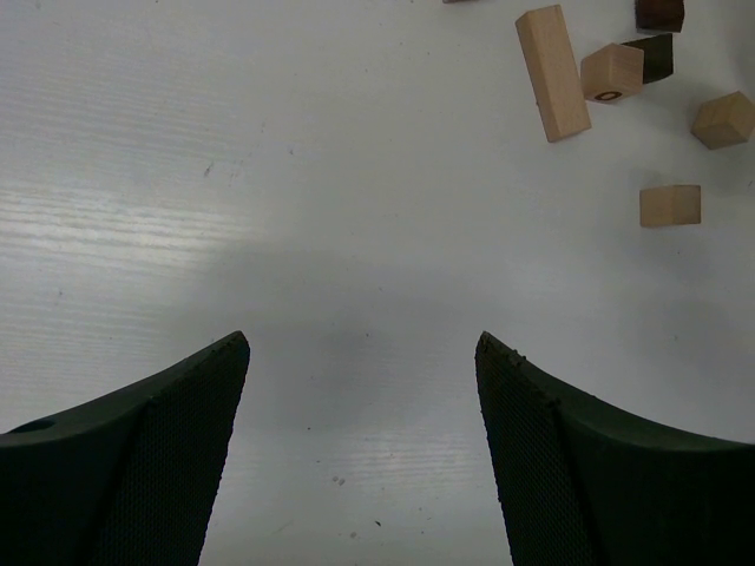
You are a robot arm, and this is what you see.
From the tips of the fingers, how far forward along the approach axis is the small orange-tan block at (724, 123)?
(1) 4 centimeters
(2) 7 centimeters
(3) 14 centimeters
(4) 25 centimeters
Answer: 4
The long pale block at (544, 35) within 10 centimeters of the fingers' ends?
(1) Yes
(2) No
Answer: 2
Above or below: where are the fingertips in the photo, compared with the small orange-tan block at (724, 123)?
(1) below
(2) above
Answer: 1
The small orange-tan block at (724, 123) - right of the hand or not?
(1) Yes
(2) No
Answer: 1
